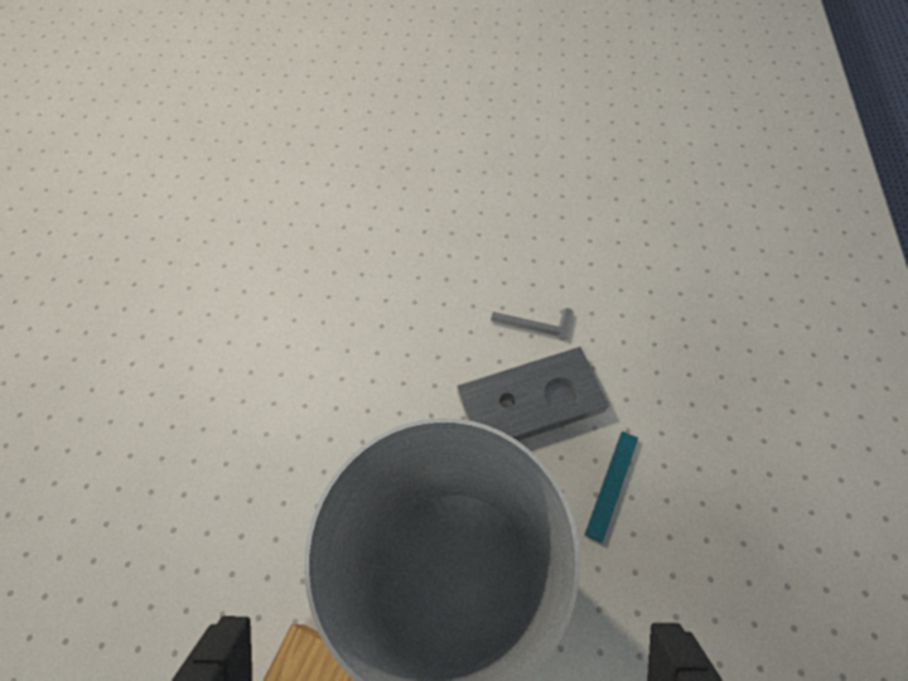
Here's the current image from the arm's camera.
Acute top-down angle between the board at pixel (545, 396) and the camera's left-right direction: 18 deg
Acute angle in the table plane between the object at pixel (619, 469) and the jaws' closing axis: 65 deg
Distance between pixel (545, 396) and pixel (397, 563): 12 centimeters
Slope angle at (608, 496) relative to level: 1 deg
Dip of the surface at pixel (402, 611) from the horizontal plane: 0 deg
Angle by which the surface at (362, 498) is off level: 89 deg
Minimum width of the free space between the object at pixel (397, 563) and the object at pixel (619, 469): 3 centimeters
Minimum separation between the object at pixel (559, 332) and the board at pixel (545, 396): 1 centimeter
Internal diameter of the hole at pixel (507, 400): 1 centimeter
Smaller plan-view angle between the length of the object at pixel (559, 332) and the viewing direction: 71 deg
